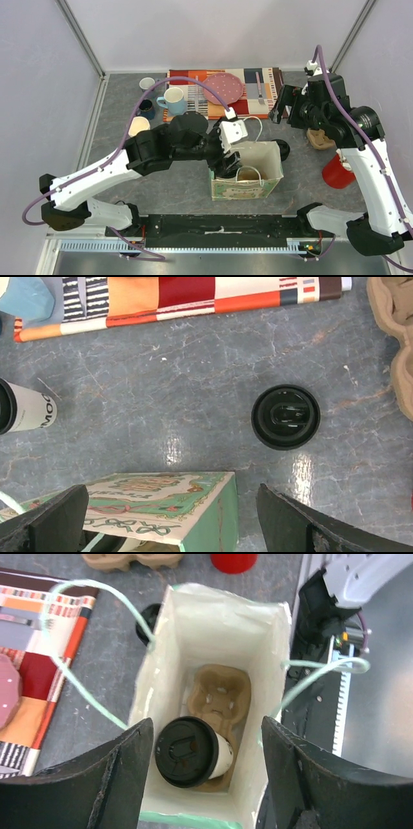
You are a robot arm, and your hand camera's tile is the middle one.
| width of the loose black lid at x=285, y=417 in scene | 3 inches. |
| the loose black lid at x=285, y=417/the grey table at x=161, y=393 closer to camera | The loose black lid. |
